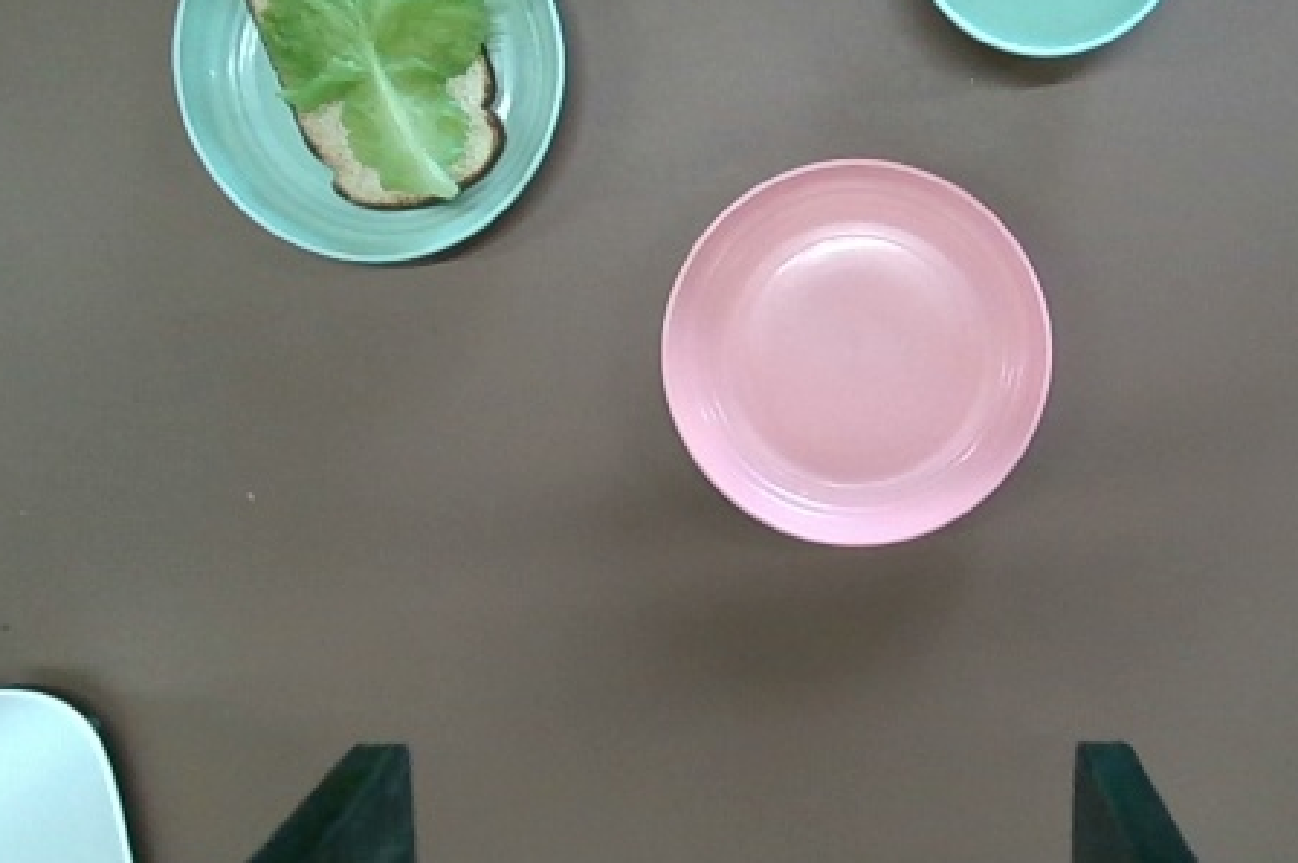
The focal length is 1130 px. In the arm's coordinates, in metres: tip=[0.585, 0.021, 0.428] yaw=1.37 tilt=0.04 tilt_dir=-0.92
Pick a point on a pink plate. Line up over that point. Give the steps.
Pink plate: pixel (856, 346)
Going straight down, the gripper lands at: (821, 367)
Offset right in the picture: about 0.018 m
Offset up in the picture: about 0.011 m
Picture right, in the arm's axes = (cos(yaw), sin(yaw)) = (cos(1.37), sin(1.37)) = (0.199, 0.980)
Picture up, in the arm's axes = (-sin(yaw), cos(yaw)) = (-0.980, 0.199)
Move = offset right * picture right + offset up * picture up = 0.018 * (0.199, 0.980) + 0.011 * (-0.980, 0.199) = (-0.007, 0.020) m
Target = tip + move = (0.585, 0.021) + (-0.007, 0.020) = (0.578, 0.041) m
Distance to move = sqrt((-0.007)^2 + 0.020^2) = 0.021 m
Lined up already (within 0.02 m)? 0.021 >= 0.02, so no
